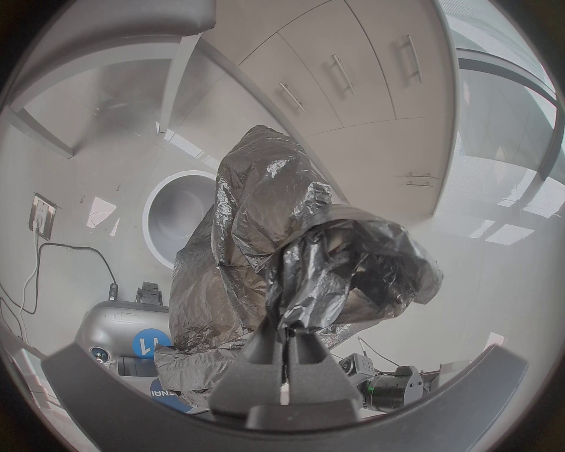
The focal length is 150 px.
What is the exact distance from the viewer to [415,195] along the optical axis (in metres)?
0.729

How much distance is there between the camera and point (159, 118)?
0.363m

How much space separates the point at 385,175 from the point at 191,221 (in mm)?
961

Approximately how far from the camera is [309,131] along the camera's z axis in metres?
0.661

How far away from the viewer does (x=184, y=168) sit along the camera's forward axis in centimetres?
46.5

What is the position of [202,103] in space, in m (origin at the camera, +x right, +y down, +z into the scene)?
(-0.311, -0.476, 0.450)

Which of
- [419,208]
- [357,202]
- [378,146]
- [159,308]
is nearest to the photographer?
[159,308]

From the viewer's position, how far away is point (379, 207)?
1065mm

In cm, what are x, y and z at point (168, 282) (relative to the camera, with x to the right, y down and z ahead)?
(-42.1, 21.0, 46.0)

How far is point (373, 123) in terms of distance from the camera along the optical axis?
18.54 inches

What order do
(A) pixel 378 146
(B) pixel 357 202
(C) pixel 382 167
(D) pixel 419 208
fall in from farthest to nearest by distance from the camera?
(B) pixel 357 202 → (D) pixel 419 208 → (C) pixel 382 167 → (A) pixel 378 146

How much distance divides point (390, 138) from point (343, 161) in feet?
0.979

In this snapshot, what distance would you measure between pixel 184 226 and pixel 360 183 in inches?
38.63

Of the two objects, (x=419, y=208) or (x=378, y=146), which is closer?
(x=378, y=146)

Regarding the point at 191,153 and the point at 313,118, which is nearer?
the point at 191,153

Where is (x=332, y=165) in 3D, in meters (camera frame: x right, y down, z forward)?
(0.296, -0.362, 0.845)

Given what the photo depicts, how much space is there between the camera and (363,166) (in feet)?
2.410

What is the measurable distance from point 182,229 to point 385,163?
0.940m

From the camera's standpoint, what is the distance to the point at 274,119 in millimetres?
703

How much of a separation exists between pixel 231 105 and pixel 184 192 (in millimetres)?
427

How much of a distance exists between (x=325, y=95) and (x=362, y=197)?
30.79 inches

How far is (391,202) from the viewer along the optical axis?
0.922 m

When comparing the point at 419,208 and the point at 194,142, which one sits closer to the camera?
the point at 194,142
